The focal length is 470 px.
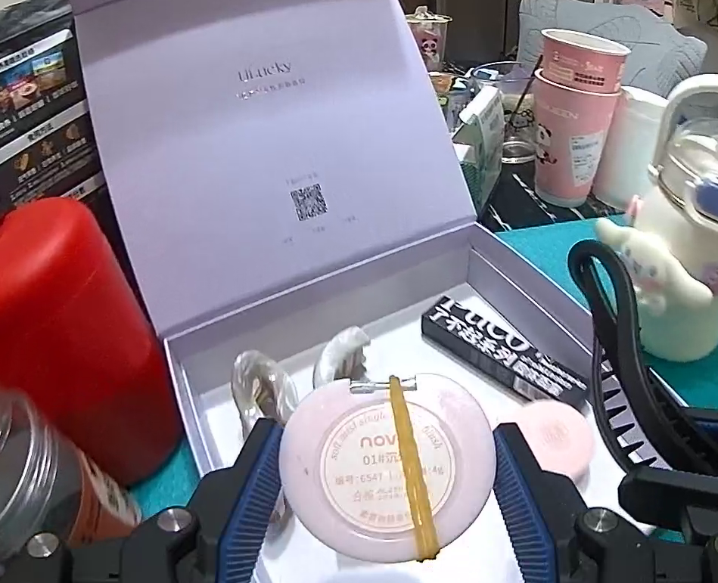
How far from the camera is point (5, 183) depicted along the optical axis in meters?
0.215

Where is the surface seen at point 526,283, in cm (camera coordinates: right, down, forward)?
(10.7, -0.6, 28.3)

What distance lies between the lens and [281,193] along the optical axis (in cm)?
26.8

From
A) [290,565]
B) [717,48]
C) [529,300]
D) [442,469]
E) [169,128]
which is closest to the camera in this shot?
[442,469]

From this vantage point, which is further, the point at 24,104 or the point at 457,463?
the point at 24,104

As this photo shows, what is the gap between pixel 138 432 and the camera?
22.6 cm

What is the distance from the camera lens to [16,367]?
0.529 ft

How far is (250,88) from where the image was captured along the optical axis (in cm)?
25.9

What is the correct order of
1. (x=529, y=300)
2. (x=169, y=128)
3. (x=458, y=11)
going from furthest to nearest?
(x=458, y=11) → (x=529, y=300) → (x=169, y=128)

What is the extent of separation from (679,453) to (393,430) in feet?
0.240

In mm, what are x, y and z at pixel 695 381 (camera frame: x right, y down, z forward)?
(237, 62, 260)

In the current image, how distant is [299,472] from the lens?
0.344ft

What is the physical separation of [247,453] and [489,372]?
0.204 metres

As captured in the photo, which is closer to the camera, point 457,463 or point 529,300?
point 457,463

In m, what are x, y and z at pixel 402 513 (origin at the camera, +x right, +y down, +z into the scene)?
(0.009, 0.051, 0.097)

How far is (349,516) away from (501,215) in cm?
39.0

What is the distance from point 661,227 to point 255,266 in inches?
9.57

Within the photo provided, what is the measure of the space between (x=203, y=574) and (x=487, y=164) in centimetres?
40.8

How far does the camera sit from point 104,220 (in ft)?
0.876

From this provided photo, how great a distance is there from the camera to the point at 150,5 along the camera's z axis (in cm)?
23.5

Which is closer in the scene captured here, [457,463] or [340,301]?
[457,463]

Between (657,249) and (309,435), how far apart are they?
229 mm

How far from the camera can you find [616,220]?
39.7 cm
